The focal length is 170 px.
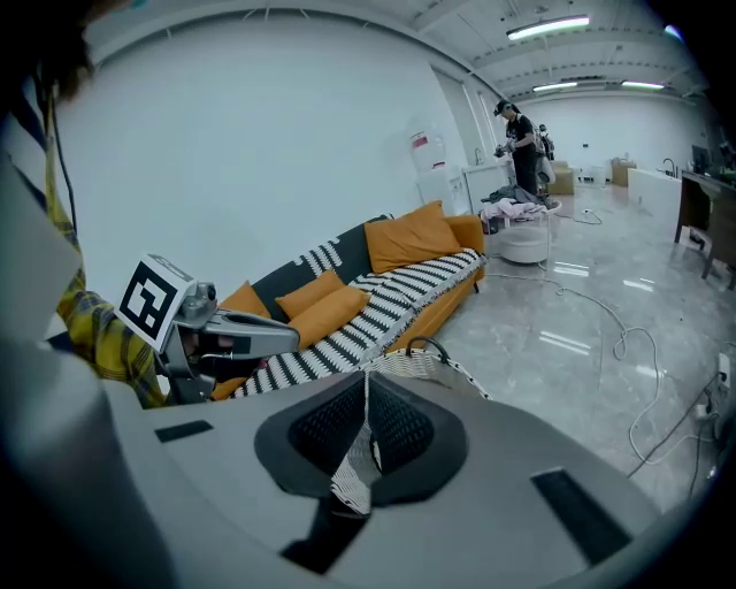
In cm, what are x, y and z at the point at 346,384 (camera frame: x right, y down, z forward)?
(-1.3, 5.2, 8.8)

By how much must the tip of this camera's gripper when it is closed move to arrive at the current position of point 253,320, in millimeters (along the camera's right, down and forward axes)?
(-144, -13, 92)

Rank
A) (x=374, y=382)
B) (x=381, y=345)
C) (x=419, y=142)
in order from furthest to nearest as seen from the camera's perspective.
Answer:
(x=419, y=142)
(x=381, y=345)
(x=374, y=382)

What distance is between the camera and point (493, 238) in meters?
1.558

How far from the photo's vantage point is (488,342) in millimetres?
752

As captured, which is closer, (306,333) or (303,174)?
(306,333)

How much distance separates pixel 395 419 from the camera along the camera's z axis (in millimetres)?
74

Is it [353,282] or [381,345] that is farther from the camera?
[353,282]

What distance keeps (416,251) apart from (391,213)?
0.548m

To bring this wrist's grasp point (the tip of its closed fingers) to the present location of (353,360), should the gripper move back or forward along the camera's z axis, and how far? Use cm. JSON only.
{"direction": "forward", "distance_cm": 43.2}

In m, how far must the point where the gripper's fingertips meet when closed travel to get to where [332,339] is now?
0.571

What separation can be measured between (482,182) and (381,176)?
1412 millimetres

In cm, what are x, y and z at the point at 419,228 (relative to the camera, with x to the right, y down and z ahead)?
(26.7, -33.5, 89.9)

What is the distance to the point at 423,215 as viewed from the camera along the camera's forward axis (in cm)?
90.8

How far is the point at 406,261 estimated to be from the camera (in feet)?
3.055

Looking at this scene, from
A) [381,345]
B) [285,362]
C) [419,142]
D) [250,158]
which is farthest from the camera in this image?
[419,142]

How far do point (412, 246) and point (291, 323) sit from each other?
70.1 centimetres

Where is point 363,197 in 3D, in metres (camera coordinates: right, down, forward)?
(-0.043, -0.646, 1.128)

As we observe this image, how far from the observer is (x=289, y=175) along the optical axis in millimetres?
841

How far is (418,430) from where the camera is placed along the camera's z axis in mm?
60

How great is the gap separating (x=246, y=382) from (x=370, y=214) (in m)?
1.216

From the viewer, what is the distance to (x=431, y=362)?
417mm

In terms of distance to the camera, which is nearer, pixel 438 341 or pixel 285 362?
pixel 285 362

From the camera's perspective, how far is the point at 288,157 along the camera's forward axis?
80.8 centimetres

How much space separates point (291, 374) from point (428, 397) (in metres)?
0.637

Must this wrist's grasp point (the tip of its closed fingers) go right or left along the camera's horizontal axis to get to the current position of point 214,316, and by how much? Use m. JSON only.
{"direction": "left", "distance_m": 0.160}

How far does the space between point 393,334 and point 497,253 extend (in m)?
1.393
